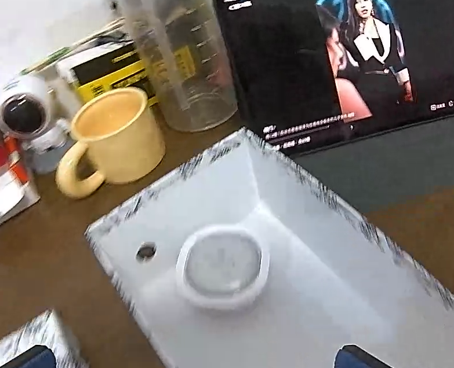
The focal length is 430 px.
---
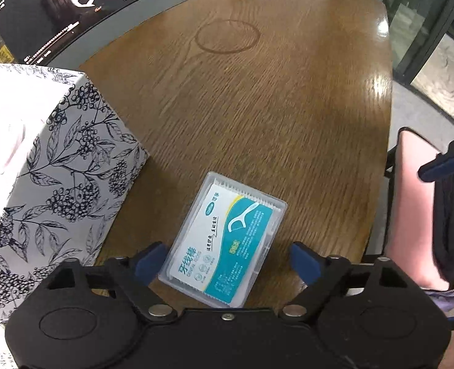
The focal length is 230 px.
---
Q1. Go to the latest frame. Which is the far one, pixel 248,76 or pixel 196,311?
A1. Pixel 248,76.

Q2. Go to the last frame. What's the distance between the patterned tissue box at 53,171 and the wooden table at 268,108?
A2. 6.5 inches.

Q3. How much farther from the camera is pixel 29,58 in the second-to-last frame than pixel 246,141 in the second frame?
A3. 14.0 inches.

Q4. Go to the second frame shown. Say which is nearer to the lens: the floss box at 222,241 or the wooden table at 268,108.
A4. The floss box.

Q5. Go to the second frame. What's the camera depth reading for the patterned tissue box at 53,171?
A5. 3.7 inches.

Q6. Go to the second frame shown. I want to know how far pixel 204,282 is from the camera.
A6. 4.7 inches.

